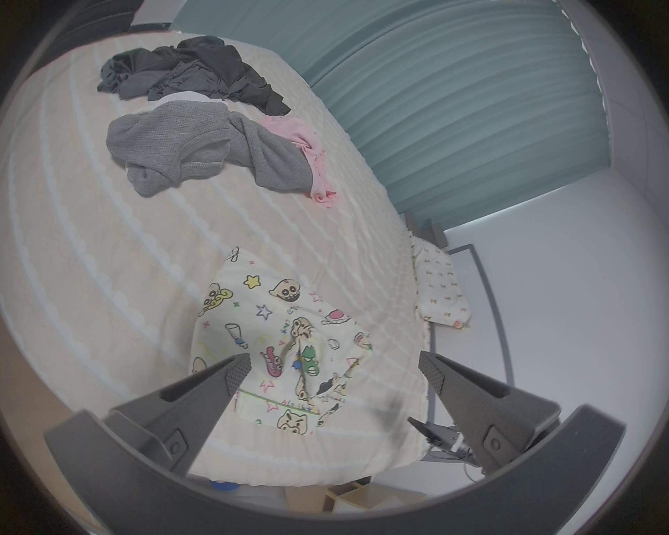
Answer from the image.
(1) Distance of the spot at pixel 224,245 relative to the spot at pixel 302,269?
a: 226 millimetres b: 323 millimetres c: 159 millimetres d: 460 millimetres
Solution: c
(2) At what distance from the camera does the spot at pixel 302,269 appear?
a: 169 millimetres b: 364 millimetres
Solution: b
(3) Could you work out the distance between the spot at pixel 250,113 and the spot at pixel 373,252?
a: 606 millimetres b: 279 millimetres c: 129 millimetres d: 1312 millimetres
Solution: a
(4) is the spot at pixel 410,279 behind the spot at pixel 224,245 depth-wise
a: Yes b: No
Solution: a
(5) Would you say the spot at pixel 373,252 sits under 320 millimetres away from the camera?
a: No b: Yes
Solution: a
